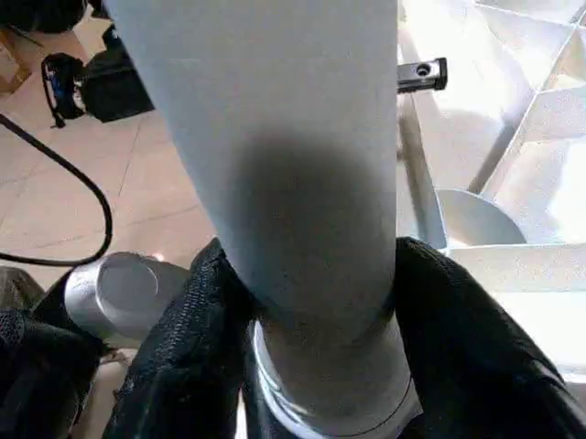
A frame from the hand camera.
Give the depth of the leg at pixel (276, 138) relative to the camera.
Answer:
I'd estimate 58 millimeters.
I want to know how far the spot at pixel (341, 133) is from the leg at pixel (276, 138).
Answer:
~11 millimeters
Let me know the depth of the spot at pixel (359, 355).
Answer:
Roughly 95 millimeters from the viewpoint.
